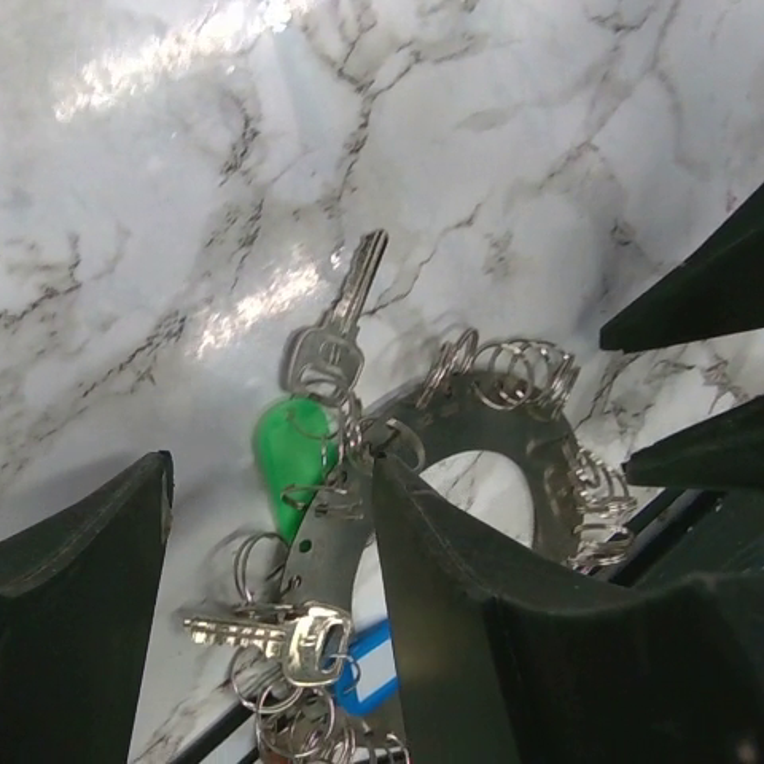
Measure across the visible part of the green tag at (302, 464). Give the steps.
Physical span ~ 2.4 cm
Opposite edges: (262, 478), (336, 454)
Span in pixels = sqrt((336 - 262)**2 + (478 - 454)**2) = 78 px
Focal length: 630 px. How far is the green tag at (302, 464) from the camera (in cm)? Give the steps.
Depth = focal length * physical span / span in pixels = 630 * 2.4 / 78 = 19.4 cm
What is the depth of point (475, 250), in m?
0.198
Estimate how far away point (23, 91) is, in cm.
13.1
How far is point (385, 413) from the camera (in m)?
0.193
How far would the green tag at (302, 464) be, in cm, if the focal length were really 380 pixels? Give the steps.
Depth = focal length * physical span / span in pixels = 380 * 2.4 / 78 = 11.7 cm
